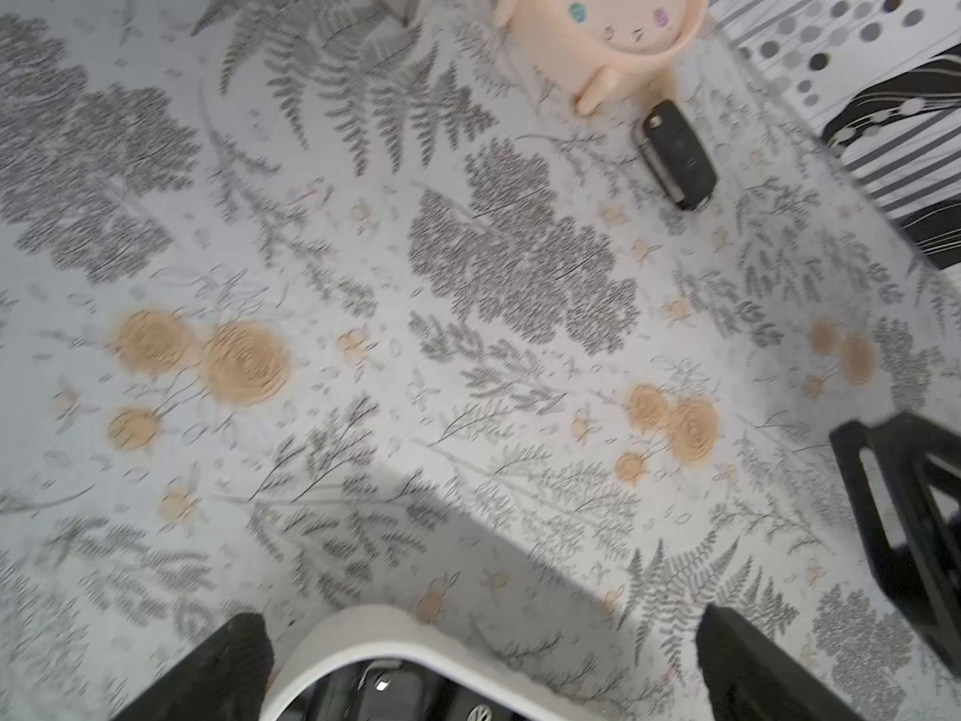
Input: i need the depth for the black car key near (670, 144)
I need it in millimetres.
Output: about 287 millimetres
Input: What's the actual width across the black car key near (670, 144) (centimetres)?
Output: about 3.5 centimetres
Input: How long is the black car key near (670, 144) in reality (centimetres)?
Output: about 6.7 centimetres
